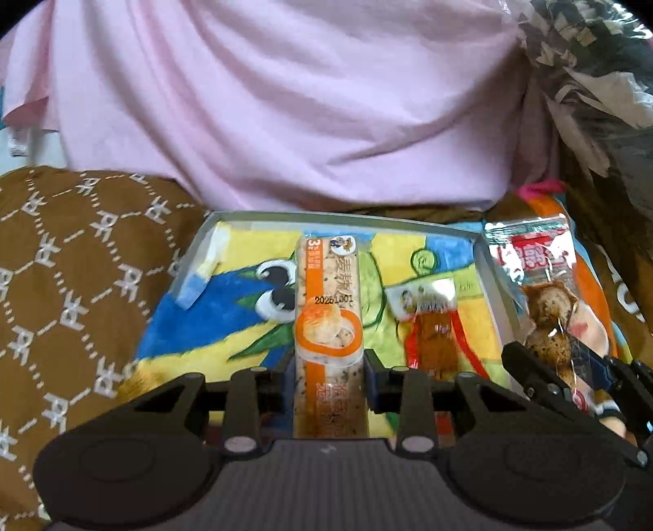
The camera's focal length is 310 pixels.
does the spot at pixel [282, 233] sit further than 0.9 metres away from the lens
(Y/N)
N.
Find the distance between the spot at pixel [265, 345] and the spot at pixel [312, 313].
Best guess: 0.165 metres.
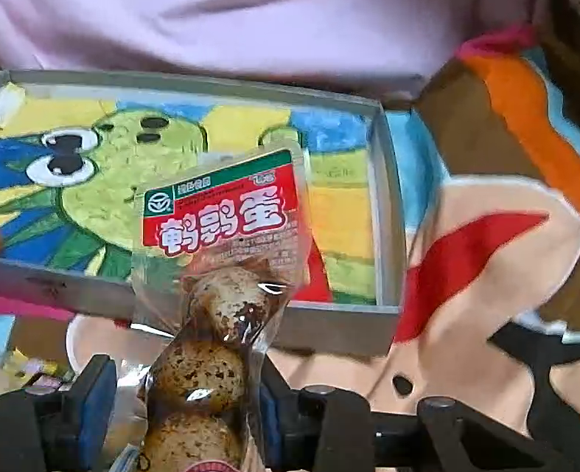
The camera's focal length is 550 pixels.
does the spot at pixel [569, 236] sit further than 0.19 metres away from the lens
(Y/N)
Y.
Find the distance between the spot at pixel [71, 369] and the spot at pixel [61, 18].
Best guess: 0.362 metres.
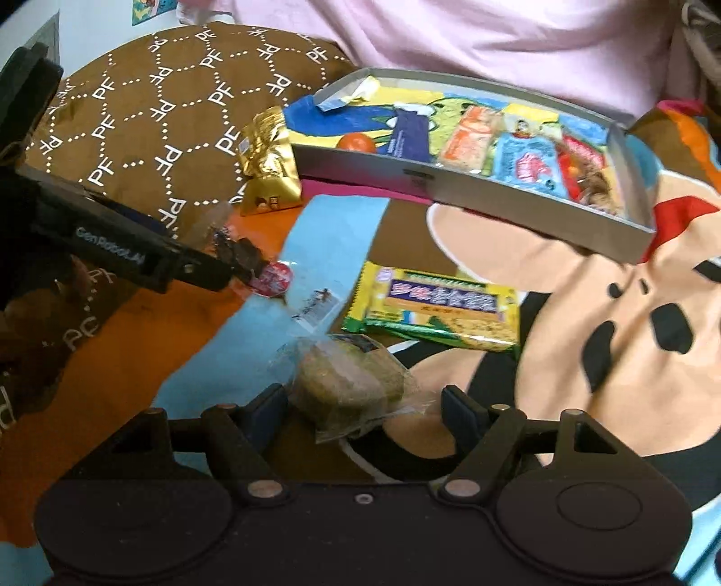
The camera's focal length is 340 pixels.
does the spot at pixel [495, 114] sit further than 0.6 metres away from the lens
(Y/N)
N.
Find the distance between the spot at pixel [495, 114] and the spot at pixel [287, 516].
Best guess: 0.358 metres.
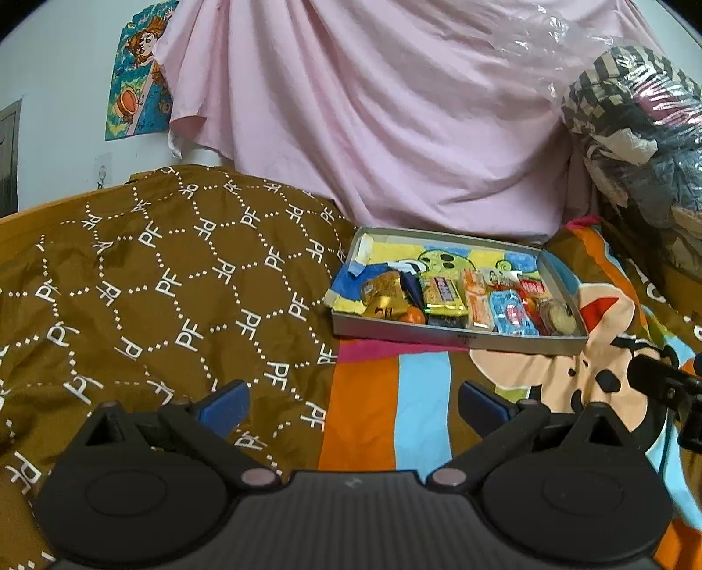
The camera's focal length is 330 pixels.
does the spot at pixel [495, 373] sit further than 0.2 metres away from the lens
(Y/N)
Y.
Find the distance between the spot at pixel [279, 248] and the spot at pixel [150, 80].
Best guess: 0.593 metres.
